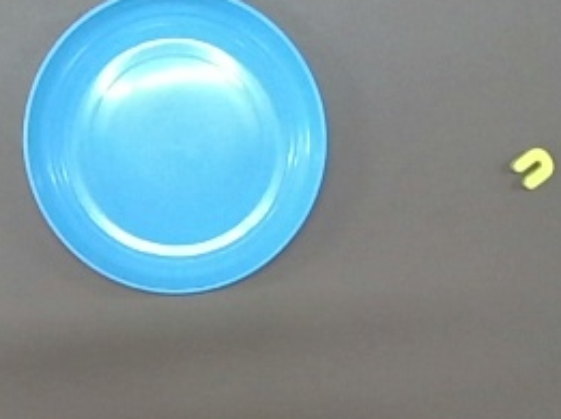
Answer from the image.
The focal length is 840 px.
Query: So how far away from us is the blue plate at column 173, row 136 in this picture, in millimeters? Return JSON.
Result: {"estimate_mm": 570}
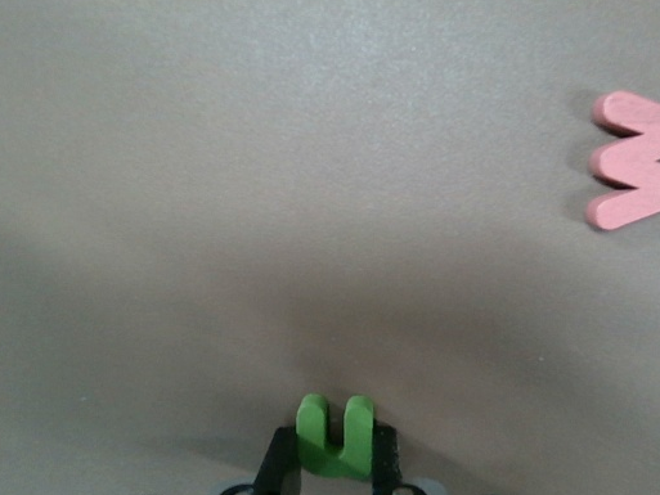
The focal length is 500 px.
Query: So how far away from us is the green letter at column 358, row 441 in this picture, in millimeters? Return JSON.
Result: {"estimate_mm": 144}
